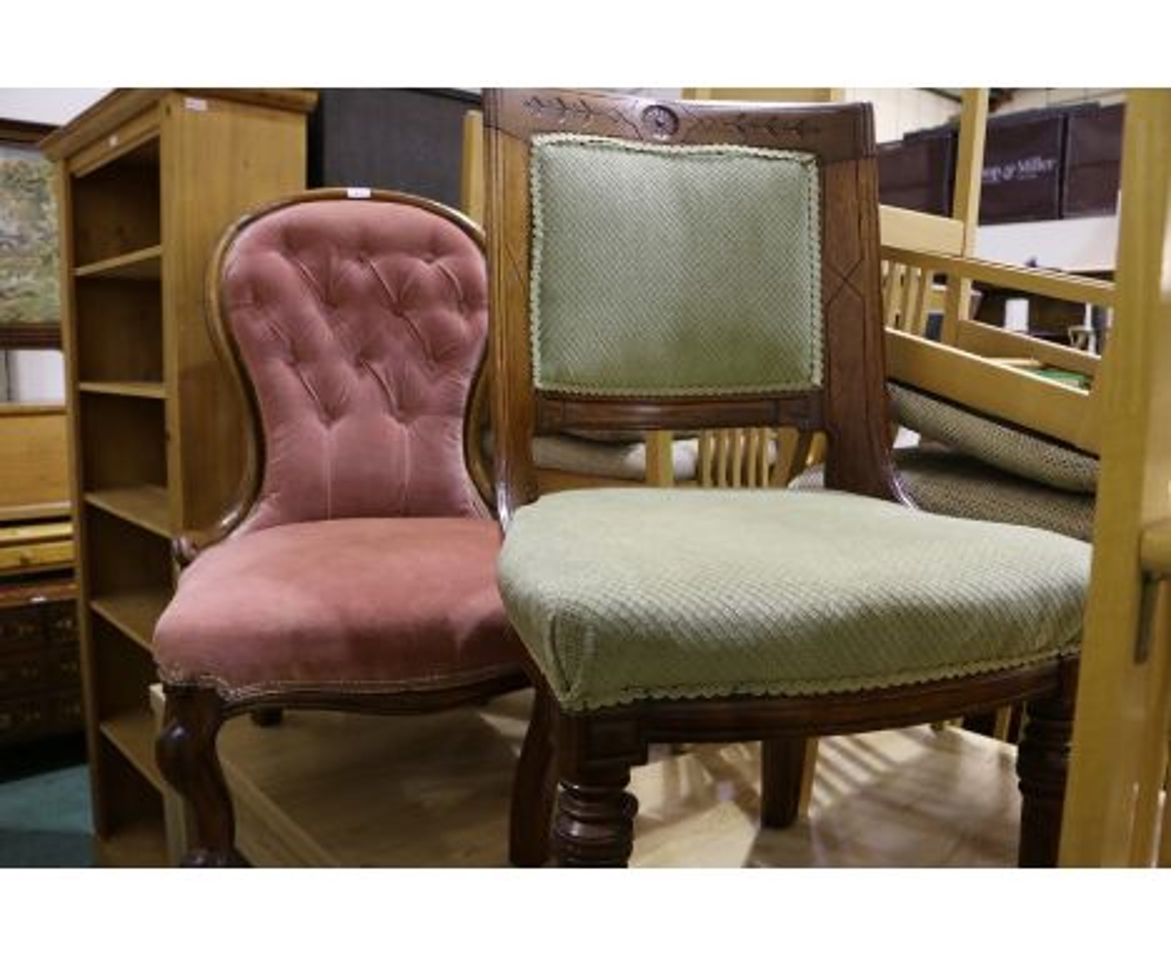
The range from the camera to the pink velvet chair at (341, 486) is 1.94 m.
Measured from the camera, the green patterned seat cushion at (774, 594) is 1.14 m away.
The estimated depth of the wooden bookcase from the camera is 2.51 m.
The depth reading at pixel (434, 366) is 2.02 m.
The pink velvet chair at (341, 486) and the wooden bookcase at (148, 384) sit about 0.73 m from each other.
